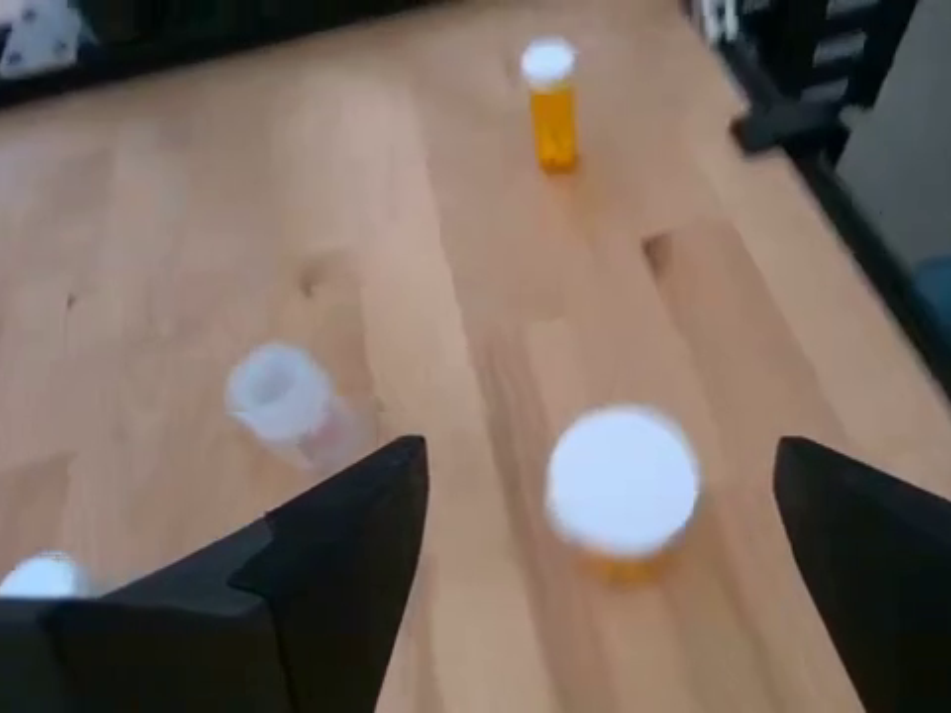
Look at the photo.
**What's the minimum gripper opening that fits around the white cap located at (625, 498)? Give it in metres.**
Roughly 0.044 meters

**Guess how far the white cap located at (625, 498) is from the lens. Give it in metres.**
Roughly 0.183 meters

